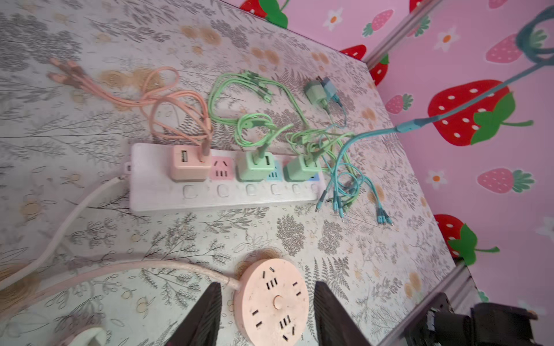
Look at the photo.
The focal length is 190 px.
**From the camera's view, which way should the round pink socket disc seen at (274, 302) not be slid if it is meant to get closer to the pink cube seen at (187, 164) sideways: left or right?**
right

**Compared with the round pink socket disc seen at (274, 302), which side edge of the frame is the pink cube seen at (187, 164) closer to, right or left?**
left

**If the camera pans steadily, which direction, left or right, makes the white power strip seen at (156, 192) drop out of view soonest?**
right

